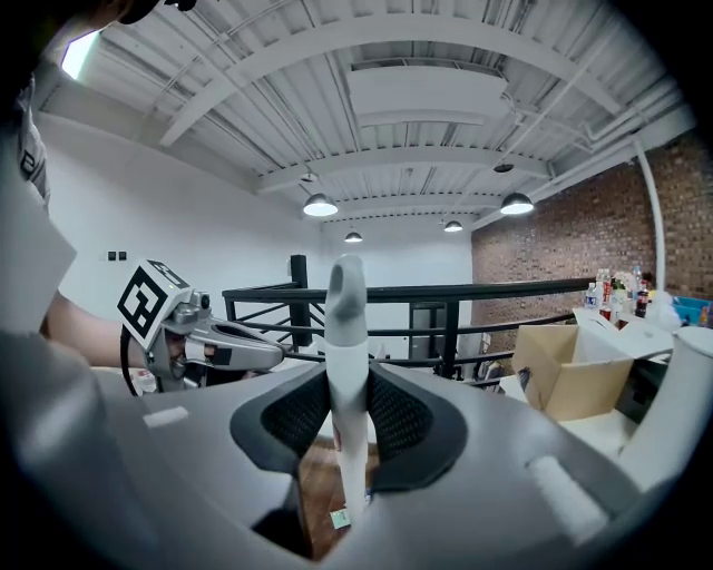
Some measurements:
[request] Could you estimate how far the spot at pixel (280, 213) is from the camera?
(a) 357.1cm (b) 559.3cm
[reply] a
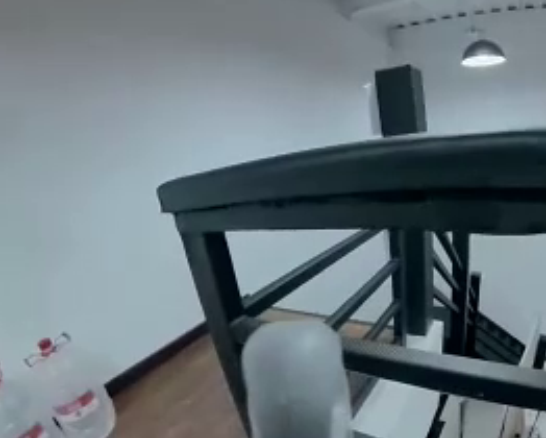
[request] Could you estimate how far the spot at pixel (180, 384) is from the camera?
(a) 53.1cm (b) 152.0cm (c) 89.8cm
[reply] b
